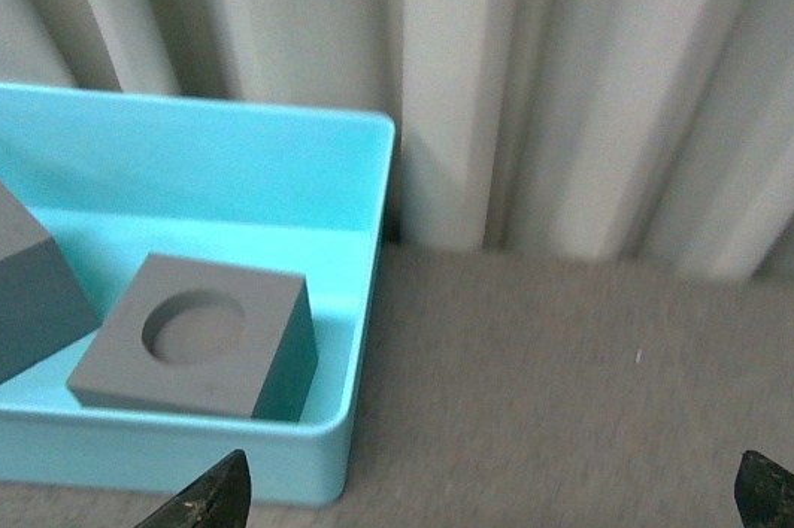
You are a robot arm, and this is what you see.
Is the recessed cube near (203, 337) positioned less than 300 mm from the arm's fingertips? Format: JSON
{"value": true}
Is 280 mm more than the distance from the fingertips to the blue box near (130, 176)? Format: JSON
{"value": false}
